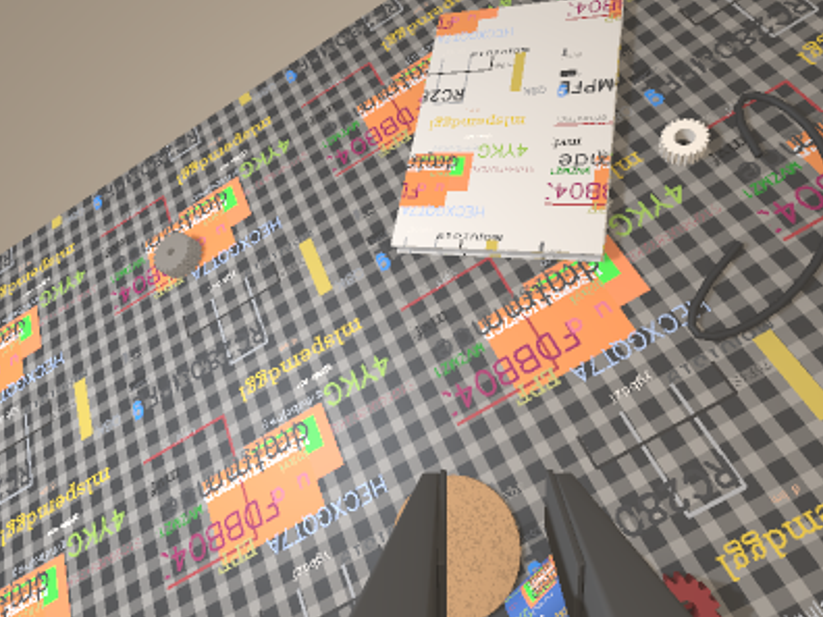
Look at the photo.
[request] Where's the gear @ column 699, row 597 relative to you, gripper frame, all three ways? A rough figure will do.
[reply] right by 12 cm; down by 15 cm; forward by 13 cm
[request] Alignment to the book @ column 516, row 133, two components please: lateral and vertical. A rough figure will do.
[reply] right by 4 cm; up by 10 cm
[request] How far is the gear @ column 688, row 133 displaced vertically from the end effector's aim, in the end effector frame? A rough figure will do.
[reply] up by 10 cm
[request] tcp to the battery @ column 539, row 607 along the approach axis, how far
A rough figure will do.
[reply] 13 cm
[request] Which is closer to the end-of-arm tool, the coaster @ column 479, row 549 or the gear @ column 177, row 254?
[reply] the coaster
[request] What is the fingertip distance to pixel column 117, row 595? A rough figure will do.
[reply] 42 cm
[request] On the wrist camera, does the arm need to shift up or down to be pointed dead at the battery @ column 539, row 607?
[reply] down
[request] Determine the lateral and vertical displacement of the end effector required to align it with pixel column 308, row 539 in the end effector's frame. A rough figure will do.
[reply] left by 11 cm; down by 18 cm
